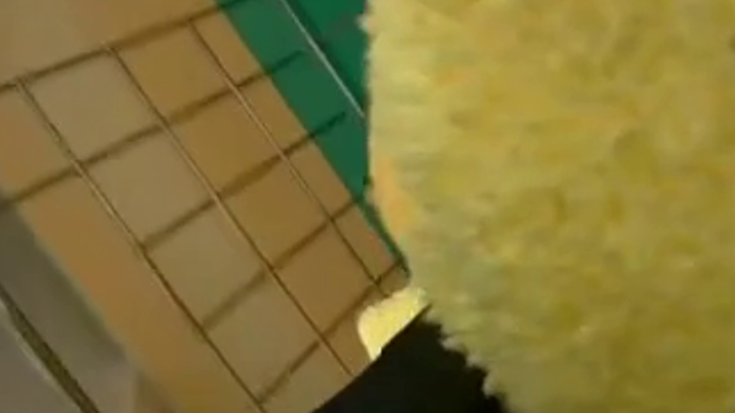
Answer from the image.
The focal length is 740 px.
Input: Out of the spot at pixel <217, 30> and the spot at pixel <110, 405>, which one is the farther away?
Output: The spot at pixel <217, 30>
Input: Out of the spot at pixel <229, 325> and the spot at pixel <229, 78>, which one is the farther away?
Output: The spot at pixel <229, 78>
Input: Out of the spot at pixel <343, 224> and the spot at pixel <692, 322>, which one is the farther away?
Output: The spot at pixel <343, 224>
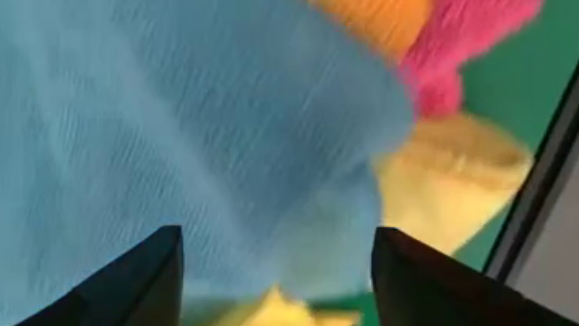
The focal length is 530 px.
Input: Out of the spot at pixel <41, 15> and the spot at pixel <133, 318>, which one is the farther away?
Output: The spot at pixel <41, 15>
Input: Out of the spot at pixel <474, 143> and the spot at pixel <38, 5>, which one is the farther away?
Output: The spot at pixel <474, 143>
Input: Out of the spot at pixel <192, 141> and the spot at pixel <65, 276>, which one is the farther away?
Output: The spot at pixel <65, 276>
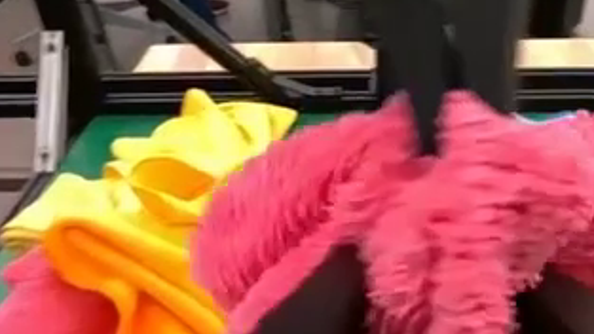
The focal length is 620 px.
Input: Out of the spot at pixel <386, 327> and the spot at pixel <325, 2>, which one is the farther away?
Output: The spot at pixel <325, 2>
Input: Out of the spot at pixel <111, 82> and the spot at pixel <120, 314>, which one is the farther away?
Output: The spot at pixel <111, 82>
Input: Out of the spot at pixel <21, 272> and the spot at pixel <437, 158>, which one is the farther away?
Output: The spot at pixel <21, 272>
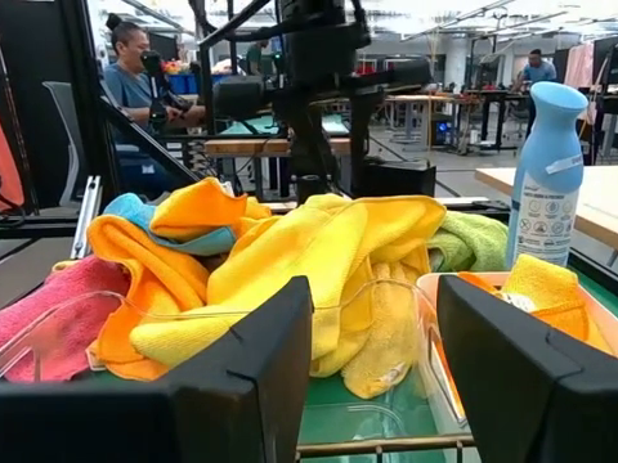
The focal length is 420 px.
Input: Out of the spot at pixel <337, 335> and the spot at pixel <7, 170>, which one is the farther away?
Output: The spot at pixel <7, 170>
Input: Out of the spot at pixel <608, 261> and the spot at pixel <407, 71>, which one is the farther away?
Output: The spot at pixel <608, 261>
Input: Out of the spot at pixel <77, 228> and the spot at pixel <263, 282>, which one is the farther away?
Output: The spot at pixel <77, 228>
